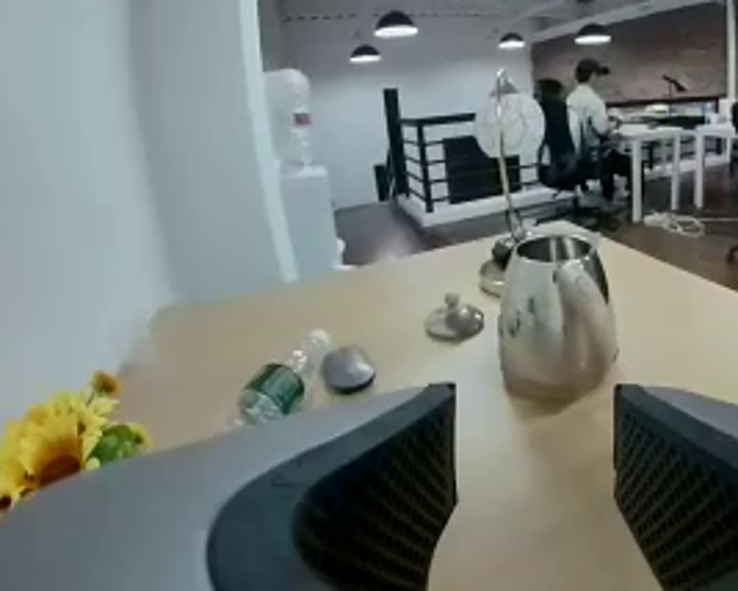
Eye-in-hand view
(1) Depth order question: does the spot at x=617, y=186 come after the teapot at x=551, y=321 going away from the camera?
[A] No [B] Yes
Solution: B
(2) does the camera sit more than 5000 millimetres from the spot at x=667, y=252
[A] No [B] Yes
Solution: A
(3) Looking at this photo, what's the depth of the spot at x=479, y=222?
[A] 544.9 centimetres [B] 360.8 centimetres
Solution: B
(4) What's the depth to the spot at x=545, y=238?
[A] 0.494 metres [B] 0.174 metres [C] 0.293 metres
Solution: A
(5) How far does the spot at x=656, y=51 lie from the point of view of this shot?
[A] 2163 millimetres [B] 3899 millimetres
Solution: B
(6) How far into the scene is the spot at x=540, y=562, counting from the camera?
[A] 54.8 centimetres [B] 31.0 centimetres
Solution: B
